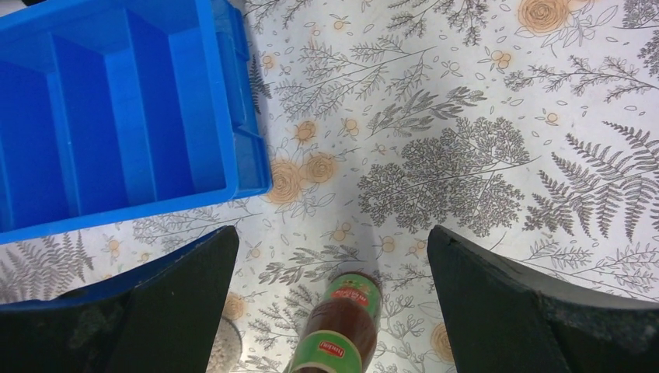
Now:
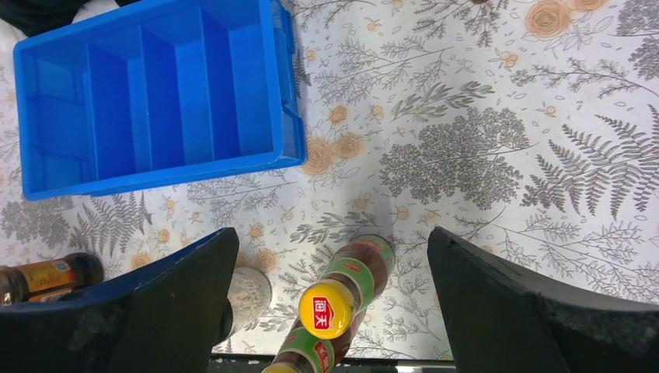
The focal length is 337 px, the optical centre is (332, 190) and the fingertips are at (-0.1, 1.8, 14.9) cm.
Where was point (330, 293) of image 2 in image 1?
out of view
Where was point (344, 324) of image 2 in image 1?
out of view
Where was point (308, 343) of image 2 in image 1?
out of view
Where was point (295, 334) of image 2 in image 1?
out of view
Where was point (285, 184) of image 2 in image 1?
[249, 216]
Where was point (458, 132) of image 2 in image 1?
[448, 147]
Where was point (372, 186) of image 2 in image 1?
[351, 214]
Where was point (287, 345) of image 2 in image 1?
out of view
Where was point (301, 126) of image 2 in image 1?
[263, 147]
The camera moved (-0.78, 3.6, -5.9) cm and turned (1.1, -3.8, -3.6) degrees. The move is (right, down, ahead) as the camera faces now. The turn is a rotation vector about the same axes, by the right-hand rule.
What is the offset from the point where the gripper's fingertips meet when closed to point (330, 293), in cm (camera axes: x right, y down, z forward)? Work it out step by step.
Same point in image 1: out of view, so can't triangulate
Depth by eye ≈ 19.5 cm
Right of the camera = (x - centre x) × depth / focal length = (330 - 332) × 19.5 / 337 = -0.1 cm
Down from the camera = (y - centre y) × depth / focal length = (293 - 190) × 19.5 / 337 = 6.0 cm
Offset = (right, down, depth) - fingertips = (-0.1, 6.0, 19.5) - (-0.1, 1.8, 14.9) = (0.0, 4.2, 4.6) cm
Between the fingers? no
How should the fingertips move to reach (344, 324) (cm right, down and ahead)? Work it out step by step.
Same point in image 1: out of view, so can't triangulate
Depth by eye ≈ 19.3 cm
Right of the camera = (x - centre x) × depth / focal length = (344 - 332) × 19.3 / 337 = 0.7 cm
Down from the camera = (y - centre y) × depth / focal length = (324 - 190) × 19.3 / 337 = 7.7 cm
Offset = (right, down, depth) - fingertips = (0.7, 7.7, 19.3) - (-0.1, 1.8, 14.9) = (0.8, 5.9, 4.4) cm
Between the fingers? no
